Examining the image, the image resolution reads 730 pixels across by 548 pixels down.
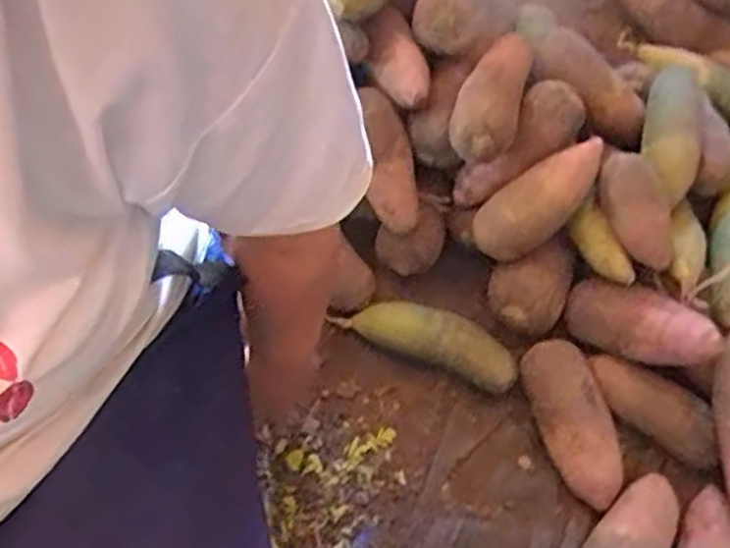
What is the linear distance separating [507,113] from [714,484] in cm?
40.7

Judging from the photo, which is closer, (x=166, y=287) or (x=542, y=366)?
(x=166, y=287)

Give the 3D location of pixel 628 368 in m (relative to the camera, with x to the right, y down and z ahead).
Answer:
(0.267, 0.096, 0.779)

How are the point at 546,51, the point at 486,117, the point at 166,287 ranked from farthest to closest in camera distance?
the point at 546,51
the point at 486,117
the point at 166,287

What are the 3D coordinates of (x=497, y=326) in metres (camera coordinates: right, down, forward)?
(0.144, 0.057, 0.831)

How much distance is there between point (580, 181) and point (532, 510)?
1.084 feet

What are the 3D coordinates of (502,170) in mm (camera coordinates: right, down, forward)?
(145, -109, 805)

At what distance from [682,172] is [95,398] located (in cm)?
61.0

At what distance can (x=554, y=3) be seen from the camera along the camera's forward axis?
3.334 feet

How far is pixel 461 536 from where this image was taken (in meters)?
0.748

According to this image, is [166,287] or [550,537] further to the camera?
[550,537]

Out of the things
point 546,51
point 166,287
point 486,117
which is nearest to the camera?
point 166,287

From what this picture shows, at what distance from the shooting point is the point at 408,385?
0.813 m

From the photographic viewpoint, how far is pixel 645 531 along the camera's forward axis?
2.293 ft

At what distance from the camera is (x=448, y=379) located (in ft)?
2.681

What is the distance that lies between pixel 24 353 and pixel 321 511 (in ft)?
1.682

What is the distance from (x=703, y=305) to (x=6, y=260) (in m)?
0.681

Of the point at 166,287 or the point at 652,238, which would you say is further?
the point at 652,238

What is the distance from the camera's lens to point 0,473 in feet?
1.171

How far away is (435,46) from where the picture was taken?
78.2cm

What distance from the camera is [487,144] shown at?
0.717 metres

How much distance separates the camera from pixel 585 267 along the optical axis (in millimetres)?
810

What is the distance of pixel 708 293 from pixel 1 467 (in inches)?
26.04
